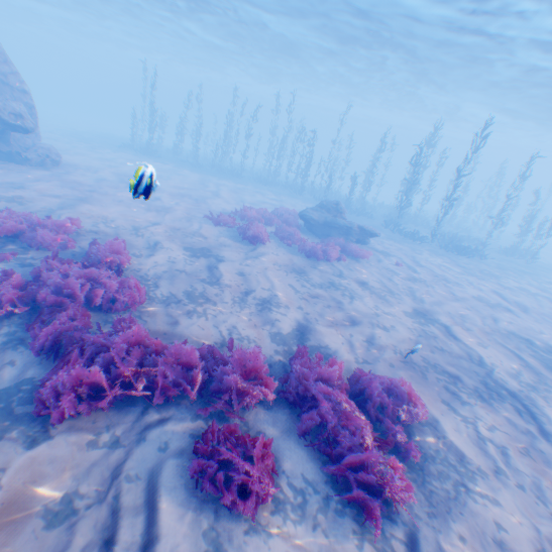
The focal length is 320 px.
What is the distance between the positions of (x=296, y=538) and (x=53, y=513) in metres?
2.66

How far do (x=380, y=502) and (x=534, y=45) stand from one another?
27.3 metres

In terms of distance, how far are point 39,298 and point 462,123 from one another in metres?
58.9

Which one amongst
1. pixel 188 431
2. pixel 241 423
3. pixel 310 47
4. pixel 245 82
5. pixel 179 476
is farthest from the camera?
pixel 245 82

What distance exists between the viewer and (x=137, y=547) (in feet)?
10.6

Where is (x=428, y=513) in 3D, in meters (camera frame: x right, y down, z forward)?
(2.05, 3.22, 4.40)

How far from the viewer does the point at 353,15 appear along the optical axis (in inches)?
865

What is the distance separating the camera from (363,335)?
8546 mm

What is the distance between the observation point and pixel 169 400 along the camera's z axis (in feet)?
16.5

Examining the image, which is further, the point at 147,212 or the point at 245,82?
the point at 245,82

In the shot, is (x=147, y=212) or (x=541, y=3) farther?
(x=541, y=3)

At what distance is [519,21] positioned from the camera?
18001mm

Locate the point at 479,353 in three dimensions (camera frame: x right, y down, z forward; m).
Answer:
(5.69, 2.19, 9.23)

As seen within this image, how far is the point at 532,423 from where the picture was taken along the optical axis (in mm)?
6846

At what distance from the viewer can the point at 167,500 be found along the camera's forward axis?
145 inches

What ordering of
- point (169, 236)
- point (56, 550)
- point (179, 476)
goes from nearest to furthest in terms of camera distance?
point (56, 550) → point (179, 476) → point (169, 236)

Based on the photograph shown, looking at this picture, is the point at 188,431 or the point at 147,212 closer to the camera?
the point at 188,431

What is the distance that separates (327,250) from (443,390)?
7.64 m

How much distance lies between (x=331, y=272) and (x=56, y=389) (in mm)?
9854

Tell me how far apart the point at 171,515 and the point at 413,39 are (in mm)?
30012

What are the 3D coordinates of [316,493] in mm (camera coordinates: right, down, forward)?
(524, 2879, 4235)

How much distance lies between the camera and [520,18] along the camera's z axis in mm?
17681

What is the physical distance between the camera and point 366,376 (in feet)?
20.0
